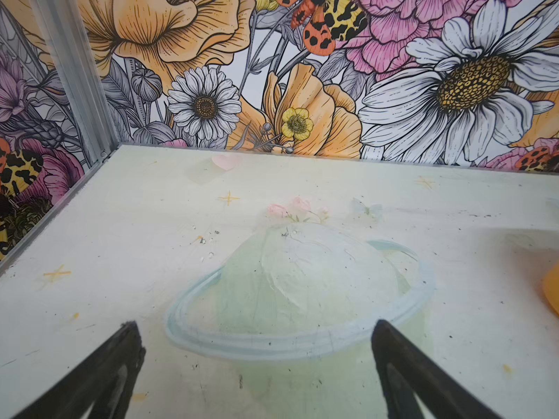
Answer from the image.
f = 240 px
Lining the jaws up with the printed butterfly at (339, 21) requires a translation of 12.6 cm right and 15.8 cm up.
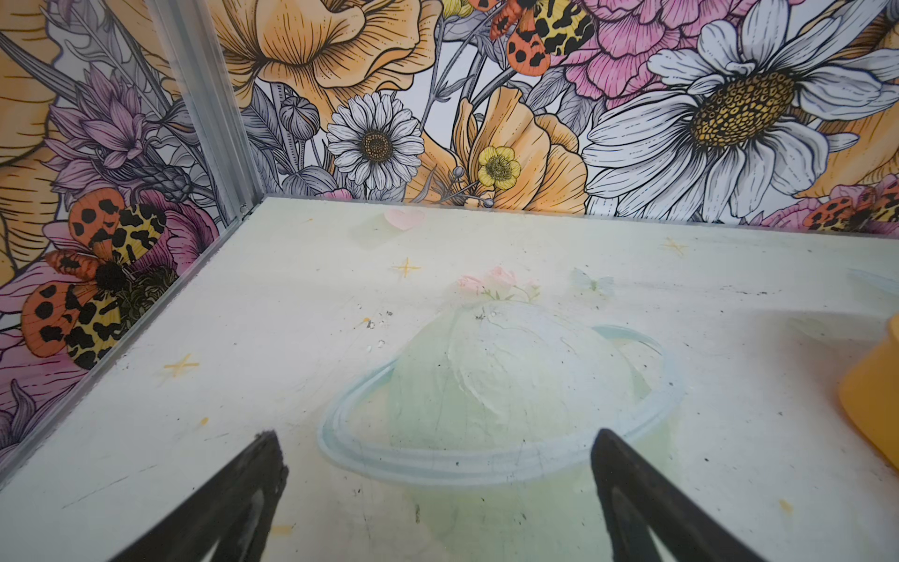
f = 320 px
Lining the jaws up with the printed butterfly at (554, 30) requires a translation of 13.2 cm right and 15.6 cm up.
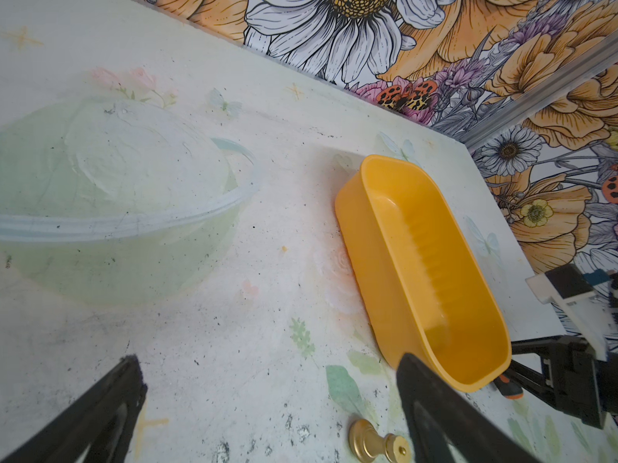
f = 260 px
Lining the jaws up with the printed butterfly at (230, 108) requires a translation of 5.1 cm left and 6.2 cm up.
